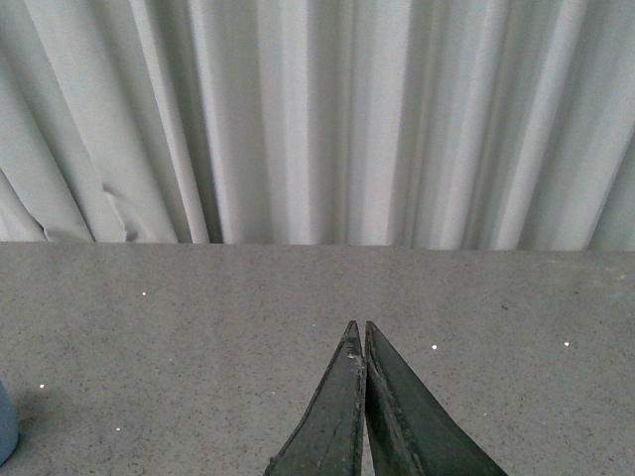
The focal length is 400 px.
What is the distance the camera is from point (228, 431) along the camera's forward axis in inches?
15.05

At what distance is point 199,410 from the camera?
403mm

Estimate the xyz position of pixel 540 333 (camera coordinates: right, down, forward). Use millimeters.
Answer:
(280, 115, 495)

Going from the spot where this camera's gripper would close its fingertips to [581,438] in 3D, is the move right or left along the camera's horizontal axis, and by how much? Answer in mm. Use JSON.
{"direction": "right", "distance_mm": 244}

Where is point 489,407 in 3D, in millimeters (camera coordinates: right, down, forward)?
(177, 170, 405)

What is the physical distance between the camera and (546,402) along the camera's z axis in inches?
16.10

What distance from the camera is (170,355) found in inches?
18.43

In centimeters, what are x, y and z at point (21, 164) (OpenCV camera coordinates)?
(-45.6, -12.1, 60.1)

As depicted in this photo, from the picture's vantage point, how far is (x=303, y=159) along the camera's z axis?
623 mm

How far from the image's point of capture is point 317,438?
63mm

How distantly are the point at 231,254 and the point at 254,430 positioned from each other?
1.090 feet

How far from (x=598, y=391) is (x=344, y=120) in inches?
19.15

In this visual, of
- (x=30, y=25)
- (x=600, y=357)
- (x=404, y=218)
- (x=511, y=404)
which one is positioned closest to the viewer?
(x=511, y=404)

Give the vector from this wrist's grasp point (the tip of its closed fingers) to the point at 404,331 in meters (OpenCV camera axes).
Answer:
(0.102, 0.091, 0.401)

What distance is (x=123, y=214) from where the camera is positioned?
67.5 centimetres

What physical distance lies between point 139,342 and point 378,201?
1.369 feet

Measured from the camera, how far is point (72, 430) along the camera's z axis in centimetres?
38.5

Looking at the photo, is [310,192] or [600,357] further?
[310,192]

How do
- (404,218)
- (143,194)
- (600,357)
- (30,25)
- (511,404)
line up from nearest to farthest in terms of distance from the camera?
(511,404) < (600,357) < (30,25) < (143,194) < (404,218)

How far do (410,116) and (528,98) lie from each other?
6.75 inches

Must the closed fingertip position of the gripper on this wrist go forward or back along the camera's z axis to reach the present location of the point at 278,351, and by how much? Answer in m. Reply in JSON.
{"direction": "forward", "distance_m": 0.372}

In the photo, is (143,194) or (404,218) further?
(404,218)

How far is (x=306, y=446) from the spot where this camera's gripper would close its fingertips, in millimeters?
41

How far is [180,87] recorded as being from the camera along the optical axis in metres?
0.590

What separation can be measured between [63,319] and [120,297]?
7.3 cm

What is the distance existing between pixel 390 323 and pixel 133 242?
47.2cm

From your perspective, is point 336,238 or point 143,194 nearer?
point 143,194
